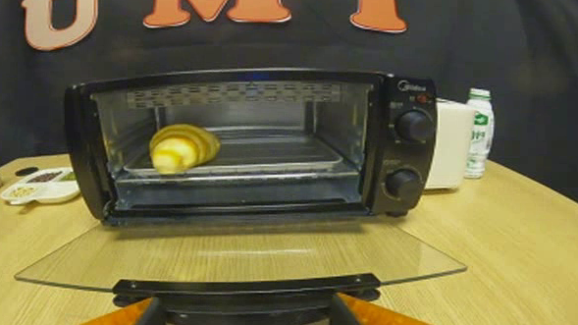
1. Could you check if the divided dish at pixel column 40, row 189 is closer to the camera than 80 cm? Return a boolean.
True
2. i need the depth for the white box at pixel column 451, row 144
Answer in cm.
42.8
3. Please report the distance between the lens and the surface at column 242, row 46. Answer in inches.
30.0
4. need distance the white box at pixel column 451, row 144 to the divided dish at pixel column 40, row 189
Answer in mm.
655
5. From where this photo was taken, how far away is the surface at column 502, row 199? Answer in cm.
45.2
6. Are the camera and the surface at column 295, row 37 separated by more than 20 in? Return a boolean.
True
